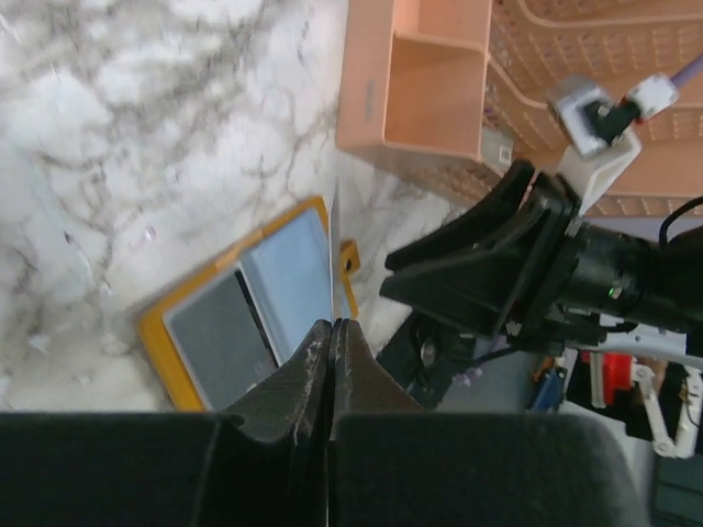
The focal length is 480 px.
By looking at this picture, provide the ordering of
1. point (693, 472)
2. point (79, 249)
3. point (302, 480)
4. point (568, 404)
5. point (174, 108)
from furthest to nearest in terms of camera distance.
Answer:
1. point (693, 472)
2. point (568, 404)
3. point (174, 108)
4. point (79, 249)
5. point (302, 480)

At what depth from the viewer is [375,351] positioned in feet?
1.371

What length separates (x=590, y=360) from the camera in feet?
4.426

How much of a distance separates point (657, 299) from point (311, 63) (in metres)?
0.274

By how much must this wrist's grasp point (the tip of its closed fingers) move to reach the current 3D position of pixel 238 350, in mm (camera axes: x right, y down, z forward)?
(-61, 30, 128)

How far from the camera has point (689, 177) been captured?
1.586 ft

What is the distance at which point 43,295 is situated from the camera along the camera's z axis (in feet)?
0.669

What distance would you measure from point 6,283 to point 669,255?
13.20 inches

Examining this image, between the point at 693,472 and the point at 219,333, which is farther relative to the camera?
the point at 693,472

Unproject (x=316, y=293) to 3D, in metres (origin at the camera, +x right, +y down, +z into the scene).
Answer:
(-0.024, 0.021, 0.332)

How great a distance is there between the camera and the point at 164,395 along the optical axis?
0.252 metres

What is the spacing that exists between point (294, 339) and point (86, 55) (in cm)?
19.5

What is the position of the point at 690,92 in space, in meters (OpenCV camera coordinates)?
(0.343, -0.173, 0.471)

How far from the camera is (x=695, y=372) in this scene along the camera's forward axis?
1259mm

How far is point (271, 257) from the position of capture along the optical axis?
295 millimetres

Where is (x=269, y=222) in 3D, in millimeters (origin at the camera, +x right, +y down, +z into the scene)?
(-53, -26, 308)

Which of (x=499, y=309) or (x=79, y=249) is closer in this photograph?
(x=79, y=249)

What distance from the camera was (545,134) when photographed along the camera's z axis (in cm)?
49.0

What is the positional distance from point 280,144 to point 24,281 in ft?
0.555

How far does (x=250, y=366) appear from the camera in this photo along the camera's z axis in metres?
0.286

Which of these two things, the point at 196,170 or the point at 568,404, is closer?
the point at 196,170

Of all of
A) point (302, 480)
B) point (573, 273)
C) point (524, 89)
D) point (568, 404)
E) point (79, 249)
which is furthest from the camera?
point (568, 404)

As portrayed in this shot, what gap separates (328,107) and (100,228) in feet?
0.624

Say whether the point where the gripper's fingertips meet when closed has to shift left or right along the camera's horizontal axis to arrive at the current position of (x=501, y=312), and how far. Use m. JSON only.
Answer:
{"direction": "right", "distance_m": 0.098}

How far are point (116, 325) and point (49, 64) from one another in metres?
0.118

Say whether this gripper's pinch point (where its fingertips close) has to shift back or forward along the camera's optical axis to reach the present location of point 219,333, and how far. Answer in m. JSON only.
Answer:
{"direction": "forward", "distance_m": 0.116}

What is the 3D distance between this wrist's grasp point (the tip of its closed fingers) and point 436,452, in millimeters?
118
